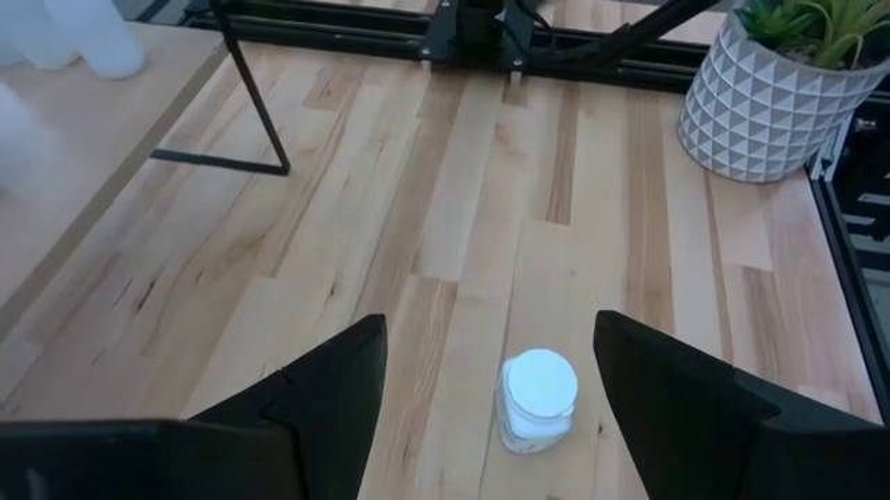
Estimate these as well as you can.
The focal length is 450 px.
If the potted plant at 796,64 is nudged a bit to the left in the camera view, does the horizontal gap between it and the white bottle at 538,381 shrink? -> yes
Suppose the image is rotated so its right edge becomes the top edge. Would the small bottle at 29,27 be below or above the white bottle at 538,381? -> below
Were the photo reflected across its horizontal midline, where would the small bottle at 29,27 end up, right or left? -> left
Which edge of the potted plant at 796,64, right or left as the camera sees it, should a person grab to hold it at the end nearest the gripper? -> left
